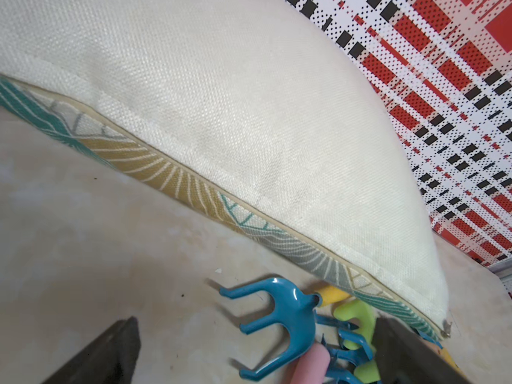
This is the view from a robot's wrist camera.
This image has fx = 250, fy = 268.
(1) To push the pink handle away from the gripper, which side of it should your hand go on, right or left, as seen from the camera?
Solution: left
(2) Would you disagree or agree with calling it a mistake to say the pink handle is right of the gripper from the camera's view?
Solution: disagree
